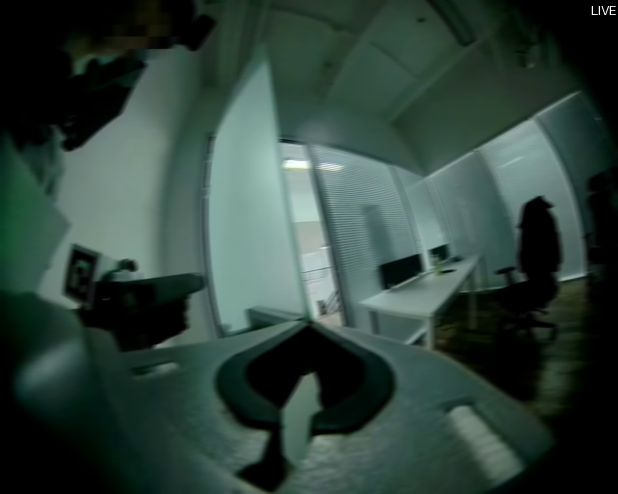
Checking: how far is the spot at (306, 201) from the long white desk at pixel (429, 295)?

~45.2 in.

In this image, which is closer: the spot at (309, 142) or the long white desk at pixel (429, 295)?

The long white desk at pixel (429, 295).

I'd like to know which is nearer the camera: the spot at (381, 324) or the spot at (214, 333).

The spot at (214, 333).

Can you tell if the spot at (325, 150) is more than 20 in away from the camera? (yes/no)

Yes.

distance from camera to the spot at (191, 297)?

~25.7 in.

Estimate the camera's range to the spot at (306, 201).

~46.0 in.

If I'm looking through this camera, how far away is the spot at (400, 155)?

~73.1 in.

